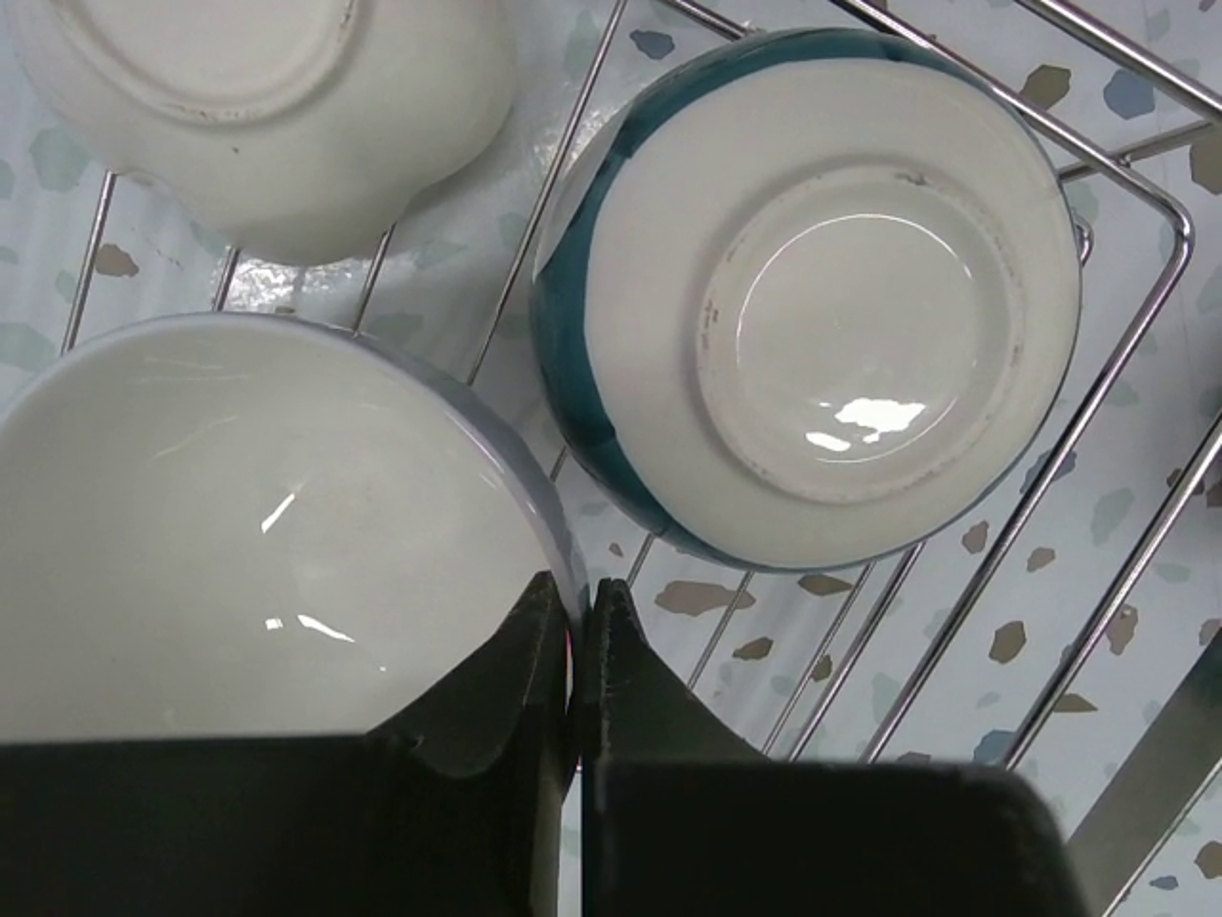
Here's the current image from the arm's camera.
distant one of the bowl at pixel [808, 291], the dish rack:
dish rack
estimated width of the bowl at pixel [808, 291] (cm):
10
